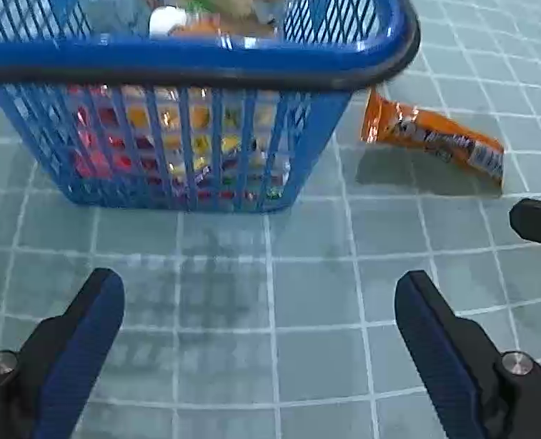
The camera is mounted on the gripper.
Operator: Which is further off, the surface at (x=216, y=337) or the surface at (x=412, y=76)?
Robot: surface at (x=412, y=76)
Operator: Estimate how far from the lens the surface at (x=78, y=77) is. Give it in m. No need to be exact.
Robot: 0.11
Operator: Can you tell how far the surface at (x=355, y=54) is from the camera? Give it in m. No need to be exact.
Robot: 0.12
Operator: Relative to the camera, is the surface at (x=367, y=270) farther off than the surface at (x=234, y=50)? Write 1 for yes and 0 for no.
Robot: 1
Operator: Where along the depth axis is the surface at (x=148, y=231), counting from the camera? Give it in m. No need to be exact.
Robot: 0.22
